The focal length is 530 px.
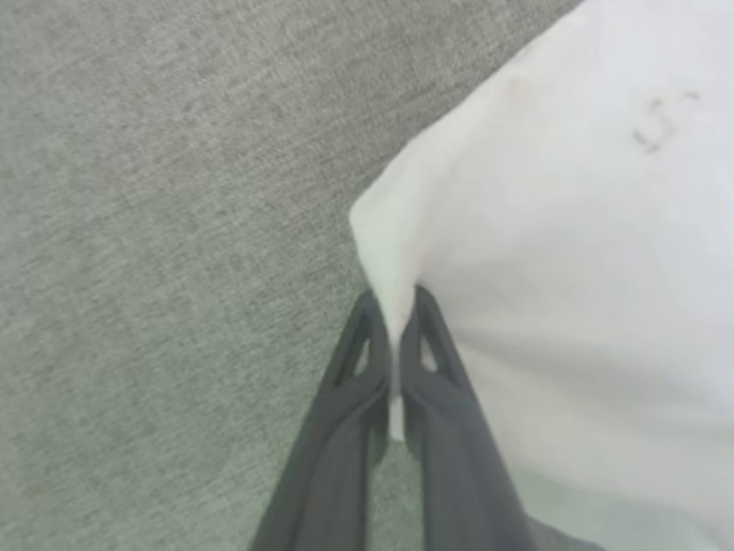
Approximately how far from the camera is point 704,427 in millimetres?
97

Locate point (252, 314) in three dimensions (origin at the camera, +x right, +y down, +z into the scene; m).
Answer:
(-0.025, 0.008, 0.117)

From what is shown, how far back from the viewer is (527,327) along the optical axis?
0.336 feet

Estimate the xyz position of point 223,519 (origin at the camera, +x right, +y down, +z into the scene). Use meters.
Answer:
(-0.032, 0.054, 0.120)

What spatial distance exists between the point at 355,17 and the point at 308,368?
76 mm

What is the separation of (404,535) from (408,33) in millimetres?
107

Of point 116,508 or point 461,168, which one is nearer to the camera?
point 461,168

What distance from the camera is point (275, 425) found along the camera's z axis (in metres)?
0.117

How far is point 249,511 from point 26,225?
0.273ft

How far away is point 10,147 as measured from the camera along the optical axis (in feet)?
0.424

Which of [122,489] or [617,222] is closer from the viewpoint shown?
[617,222]

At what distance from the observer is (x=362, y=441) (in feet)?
0.236

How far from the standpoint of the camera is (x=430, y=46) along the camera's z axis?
10.9 centimetres

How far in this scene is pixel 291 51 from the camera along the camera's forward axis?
11.5 centimetres

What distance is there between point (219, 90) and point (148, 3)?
0.091 feet

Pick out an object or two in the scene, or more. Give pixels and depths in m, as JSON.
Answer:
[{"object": "white sleeve", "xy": [704, 302], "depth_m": 0.097}]

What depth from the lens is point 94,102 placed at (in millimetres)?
125
